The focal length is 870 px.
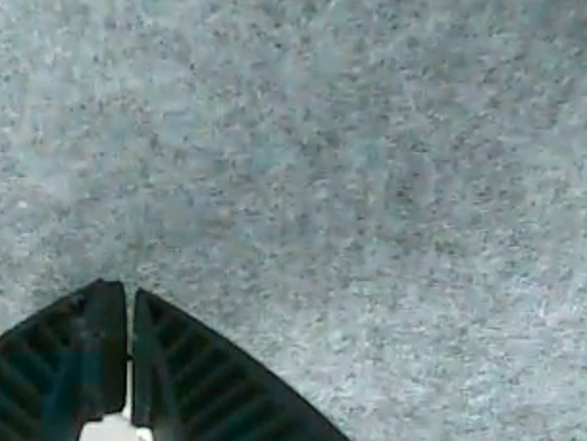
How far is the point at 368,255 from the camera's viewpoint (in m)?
0.214

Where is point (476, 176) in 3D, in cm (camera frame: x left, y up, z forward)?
(-4.0, 1.0, 19.9)

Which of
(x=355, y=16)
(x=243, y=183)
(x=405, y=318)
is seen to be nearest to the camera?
(x=355, y=16)

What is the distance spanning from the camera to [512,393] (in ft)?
0.789

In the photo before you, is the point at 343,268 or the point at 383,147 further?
the point at 343,268

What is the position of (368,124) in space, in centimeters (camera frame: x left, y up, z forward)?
(-1.6, 2.1, 19.0)

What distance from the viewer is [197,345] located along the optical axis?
0.120m

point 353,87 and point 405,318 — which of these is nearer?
point 353,87

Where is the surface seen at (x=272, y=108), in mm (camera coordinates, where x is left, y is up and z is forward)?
(4, 24, 188)

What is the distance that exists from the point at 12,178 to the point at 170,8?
5.9 centimetres

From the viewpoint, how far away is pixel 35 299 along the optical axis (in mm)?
221

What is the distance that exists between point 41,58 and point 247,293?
0.080 meters

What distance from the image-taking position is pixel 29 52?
17.8 centimetres

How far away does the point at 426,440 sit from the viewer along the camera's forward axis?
0.830 ft

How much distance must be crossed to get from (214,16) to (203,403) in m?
0.091

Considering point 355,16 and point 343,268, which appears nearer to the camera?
point 355,16

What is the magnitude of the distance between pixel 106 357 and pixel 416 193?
0.100 meters

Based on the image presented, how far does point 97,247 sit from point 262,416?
116 mm

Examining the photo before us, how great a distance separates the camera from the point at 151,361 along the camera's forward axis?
0.393 ft

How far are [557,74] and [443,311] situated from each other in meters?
0.068

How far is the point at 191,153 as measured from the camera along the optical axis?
195 millimetres

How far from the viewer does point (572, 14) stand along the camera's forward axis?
0.175 m

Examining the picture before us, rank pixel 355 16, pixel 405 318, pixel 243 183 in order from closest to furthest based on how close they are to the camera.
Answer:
pixel 355 16
pixel 243 183
pixel 405 318
